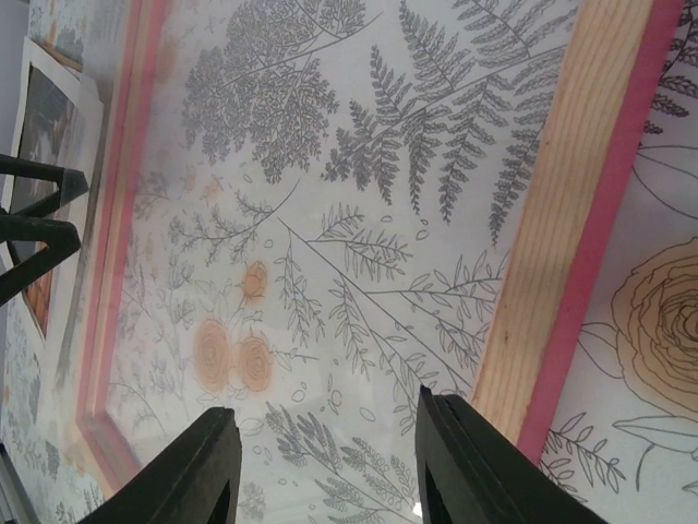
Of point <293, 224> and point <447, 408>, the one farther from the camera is point <293, 224>.
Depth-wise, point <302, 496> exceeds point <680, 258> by 8.3 cm.
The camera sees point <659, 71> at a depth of 11.4 cm.
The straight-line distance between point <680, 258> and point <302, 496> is 16.1 cm.
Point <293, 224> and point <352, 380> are 7.3 cm apart.
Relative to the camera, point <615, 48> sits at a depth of 10.5 cm.
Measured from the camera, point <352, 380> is 17.8 cm away.
